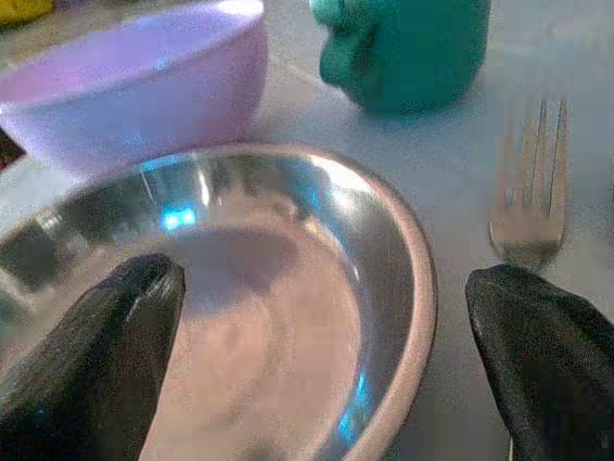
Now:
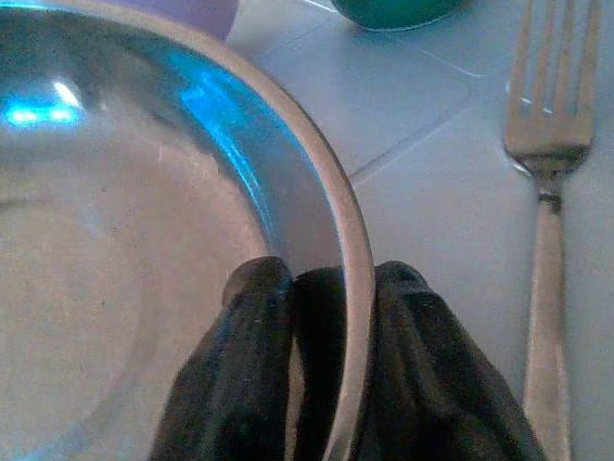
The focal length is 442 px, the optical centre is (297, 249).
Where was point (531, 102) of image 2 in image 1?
[513, 204]
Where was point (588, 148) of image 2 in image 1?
[559, 241]
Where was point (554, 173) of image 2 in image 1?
[532, 266]
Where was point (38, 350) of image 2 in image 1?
hidden
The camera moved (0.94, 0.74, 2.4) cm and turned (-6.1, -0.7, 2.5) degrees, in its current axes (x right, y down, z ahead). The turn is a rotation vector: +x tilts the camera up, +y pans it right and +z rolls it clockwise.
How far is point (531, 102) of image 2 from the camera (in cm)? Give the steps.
In image 1: (513, 204)
Lens distortion: small
With the camera's turn undone = (513, 204) rotated by (6.1, 0.7, -2.5) degrees = (520, 146)
Disparity in y = 146 − 102 = 44 px
Pixels from centre = 146 − 249 = -103 px
Depth = (focal length × move down − pixels from centre × move ahead) ÷ disparity = (442 × 0.74 − (-103) × 2.4) ÷ 44 = (327.08 − (-247.2)) ÷ 44 = 574.28 ÷ 44 = 13.1 cm
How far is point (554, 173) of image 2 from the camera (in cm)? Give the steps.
In image 1: (532, 266)
Lens distortion: small
With the camera's turn undone = (532, 266) rotated by (6.1, 0.7, -2.5) degrees = (539, 208)
Disparity in y = 208 − 173 = 35 px
Pixels from centre = 208 − 249 = -41 px
Depth = (focal length × move down − pixels from centre × move ahead) ÷ disparity = (442 × 0.74 − (-41) × 2.4) ÷ 35 = (327.08 − (-98.4)) ÷ 35 = 425.48 ÷ 35 = 12.2 cm
